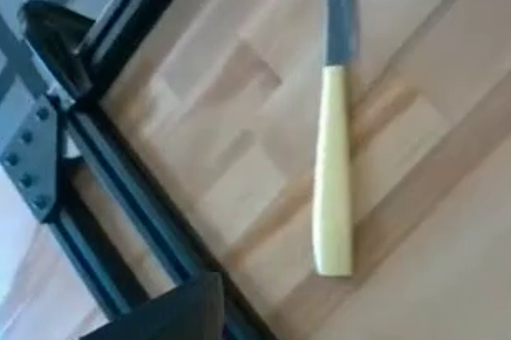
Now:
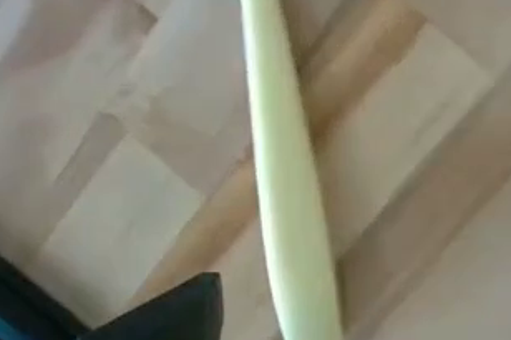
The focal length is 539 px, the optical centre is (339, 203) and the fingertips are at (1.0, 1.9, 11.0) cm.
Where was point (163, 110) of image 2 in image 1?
[276, 130]
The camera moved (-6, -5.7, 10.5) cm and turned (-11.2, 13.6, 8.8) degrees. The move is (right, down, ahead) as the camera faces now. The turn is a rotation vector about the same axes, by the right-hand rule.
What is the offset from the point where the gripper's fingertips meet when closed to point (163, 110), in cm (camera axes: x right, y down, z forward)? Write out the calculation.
Match in image 1: (276, 130)
Lens distortion: small
Without the rotation = (276, 130) rotated by (11.2, -13.6, -8.8) degrees = (113, 32)
Parallax in y = 32 - 110 = -78 px
Pixels from centre = 32 - 203 = -171 px
Depth = (focal length * move down - pixels from centre * move ahead) / parallax = (539 * (-5.7) - (-171) * 10.5) / (-78) = (-3072.3 - (-1795.5)) / (-78) = -1276.8 / (-78) = 16.4 cm
Right of the camera = (x - centre x) * depth / focal length = (163 - 339) * 16.4 / 539 = -5.4 cm
Down from the camera = (y - centre y) * depth / focal length = (110 - 203) * 16.4 / 539 = -2.8 cm
Offset = (right, down, depth) - fingertips = (-5.4, -2.8, 16.4) - (1.0, 1.9, 11.0) = (-6.4, -4.7, 5.4) cm
If I closed now, would that point be between the fingertips? no
